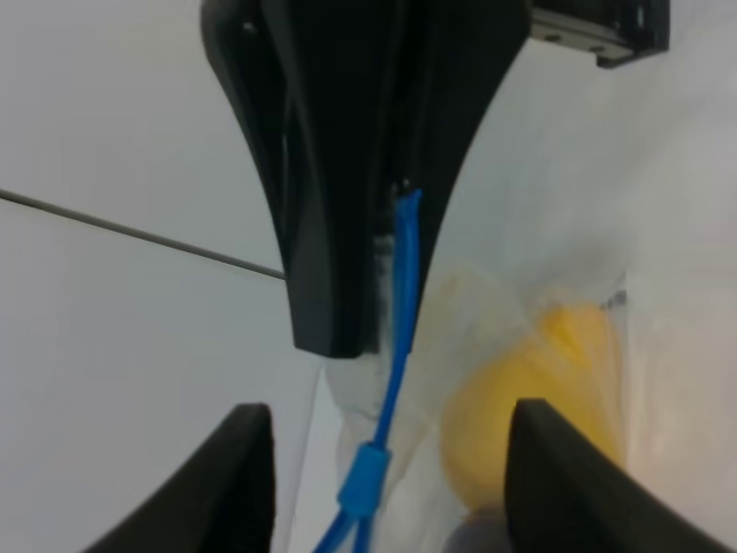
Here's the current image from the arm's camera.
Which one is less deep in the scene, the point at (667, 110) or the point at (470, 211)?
the point at (667, 110)
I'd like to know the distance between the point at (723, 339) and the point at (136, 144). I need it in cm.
~43.1 centimeters
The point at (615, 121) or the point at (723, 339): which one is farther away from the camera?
the point at (615, 121)
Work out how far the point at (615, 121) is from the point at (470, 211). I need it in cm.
~12.1 centimeters
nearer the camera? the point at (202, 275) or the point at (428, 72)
the point at (428, 72)
